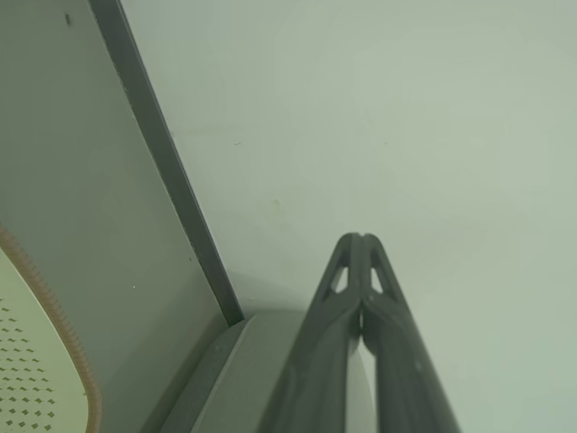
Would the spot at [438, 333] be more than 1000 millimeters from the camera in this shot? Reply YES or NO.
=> NO.
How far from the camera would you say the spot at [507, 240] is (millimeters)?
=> 607 millimeters.
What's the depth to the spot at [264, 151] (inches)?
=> 27.0 inches.
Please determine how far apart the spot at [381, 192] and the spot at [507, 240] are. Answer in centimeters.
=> 24.7 centimeters.
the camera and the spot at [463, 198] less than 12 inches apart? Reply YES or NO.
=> NO.
